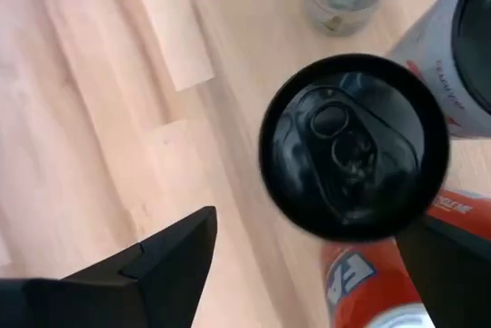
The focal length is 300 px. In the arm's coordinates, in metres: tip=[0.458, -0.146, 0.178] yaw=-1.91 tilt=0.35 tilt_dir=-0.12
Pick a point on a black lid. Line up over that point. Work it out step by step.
Black lid: pixel (354, 145)
Going straight down, the gripper lands at: (310, 216)
Gap right in the image ~ 0.011 m
Gap up in the image ~ 0.025 m
Image right, in the arm's axes = (cos(yaw), sin(yaw)) = (cos(-1.91), sin(-1.91)) = (-0.333, -0.943)
Image up, in the arm's axes = (-sin(yaw), cos(yaw)) = (0.943, -0.333)
Move = gap right * image right + gap up * image up = 0.011 * (-0.333, -0.943) + 0.025 * (0.943, -0.333) = (0.020, -0.019) m
Target = tip + move = (0.458, -0.146) + (0.020, -0.019) = (0.478, -0.165) m
Length of the move = sqrt(0.020**2 + (-0.019)**2) = 0.028 m
Lined up already (within 0.02 m)? 0.028 >= 0.02, so no
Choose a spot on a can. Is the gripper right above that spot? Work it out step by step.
Can: pixel (485, 49)
Going straight down, the gripper lands at: (310, 216)
Gap right in the image ~ 0.048 m
Gap up in the image ~ 0.052 m
Image right, in the arm's axes = (cos(yaw), sin(yaw)) = (cos(-1.91), sin(-1.91)) = (-0.333, -0.943)
Image up, in the arm's axes = (-sin(yaw), cos(yaw)) = (0.943, -0.333)
Move = gap right * image right + gap up * image up = 0.048 * (-0.333, -0.943) + 0.052 * (0.943, -0.333) = (0.033, -0.063) m
Target = tip + move = (0.458, -0.146) + (0.033, -0.063) = (0.491, -0.209) m
Length of the move = sqrt(0.033**2 + (-0.063)**2) = 0.071 m
Lined up (within 0.02 m)? 0.071 >= 0.02, so no
